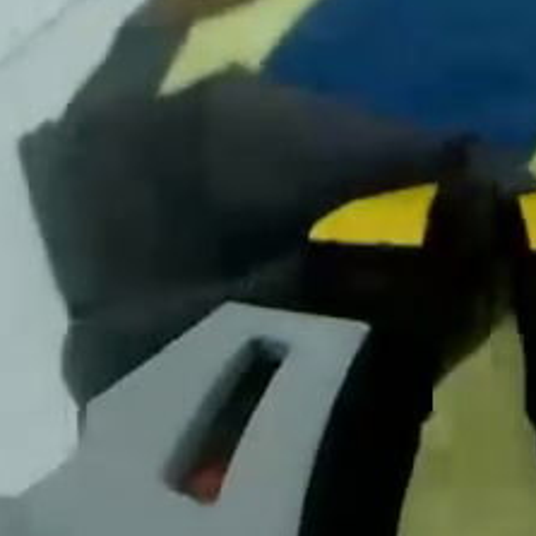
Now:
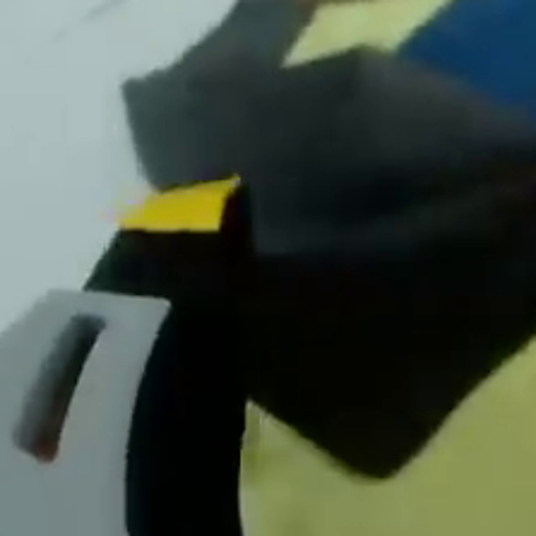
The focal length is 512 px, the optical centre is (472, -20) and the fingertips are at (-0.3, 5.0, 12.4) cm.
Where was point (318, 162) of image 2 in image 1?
[204, 205]
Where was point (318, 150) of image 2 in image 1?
[202, 190]
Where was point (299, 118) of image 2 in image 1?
[174, 156]
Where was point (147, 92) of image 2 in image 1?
[39, 146]
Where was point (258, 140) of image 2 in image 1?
[140, 184]
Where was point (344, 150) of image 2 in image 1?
[212, 191]
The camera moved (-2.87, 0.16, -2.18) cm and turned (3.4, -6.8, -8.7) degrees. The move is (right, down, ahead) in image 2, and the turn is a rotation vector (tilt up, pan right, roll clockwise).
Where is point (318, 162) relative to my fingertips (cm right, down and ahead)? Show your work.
In image 1: (204, 205)
Lens distortion: too large to triangulate
Depth ~ 16.3 cm
Right of the camera ~ -5.3 cm
Down from the camera ~ 6.3 cm
Offset = (right, down, depth) - fingertips = (-5.3, 6.3, 16.3) - (-0.3, 5.0, 12.4) = (-5.0, 1.3, 3.9) cm
Would the fingertips close on that exact spot? no
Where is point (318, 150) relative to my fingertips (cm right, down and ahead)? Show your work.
In image 1: (202, 190)
Lens distortion: too large to triangulate
Depth ~ 16.8 cm
Right of the camera ~ -5.4 cm
Down from the camera ~ 6.0 cm
Offset = (right, down, depth) - fingertips = (-5.4, 6.0, 16.8) - (-0.3, 5.0, 12.4) = (-5.1, 1.0, 4.4) cm
Would the fingertips close on that exact spot? no
